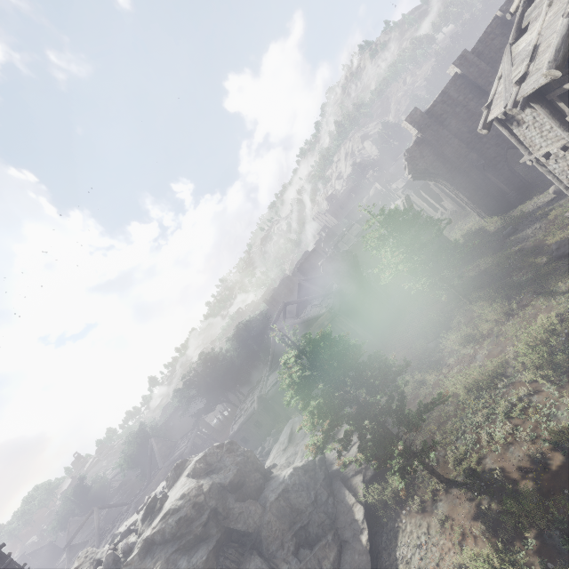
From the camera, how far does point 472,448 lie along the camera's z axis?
412 inches

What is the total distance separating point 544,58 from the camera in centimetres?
1027

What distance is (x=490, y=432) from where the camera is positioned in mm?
10352

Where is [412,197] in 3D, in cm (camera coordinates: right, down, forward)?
(2081, -1404, 4609)

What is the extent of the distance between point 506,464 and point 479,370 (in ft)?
15.5

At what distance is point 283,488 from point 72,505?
67485 millimetres

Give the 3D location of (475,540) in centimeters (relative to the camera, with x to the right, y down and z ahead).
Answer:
(551, 741, 822)

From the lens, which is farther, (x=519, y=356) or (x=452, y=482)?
(x=519, y=356)

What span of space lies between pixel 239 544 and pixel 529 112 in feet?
72.0

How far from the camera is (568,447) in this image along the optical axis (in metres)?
8.09

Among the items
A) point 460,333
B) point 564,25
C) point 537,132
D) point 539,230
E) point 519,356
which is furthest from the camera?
point 539,230

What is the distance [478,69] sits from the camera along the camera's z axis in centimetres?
2230

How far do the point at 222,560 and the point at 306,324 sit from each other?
1601 cm

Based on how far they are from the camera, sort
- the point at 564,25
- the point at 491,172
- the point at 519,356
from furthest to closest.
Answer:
the point at 491,172 > the point at 519,356 > the point at 564,25

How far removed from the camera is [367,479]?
42.2 ft

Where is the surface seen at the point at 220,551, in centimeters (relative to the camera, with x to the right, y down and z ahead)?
(-251, 1040, 1108)

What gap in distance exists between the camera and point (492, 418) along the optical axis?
35.1 feet

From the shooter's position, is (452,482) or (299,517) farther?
(299,517)

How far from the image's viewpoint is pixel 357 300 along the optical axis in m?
26.0

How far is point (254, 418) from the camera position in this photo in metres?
30.7

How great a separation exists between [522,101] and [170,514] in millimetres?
21644

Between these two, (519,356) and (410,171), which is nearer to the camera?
(519,356)

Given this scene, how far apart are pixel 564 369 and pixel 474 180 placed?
63.9 feet
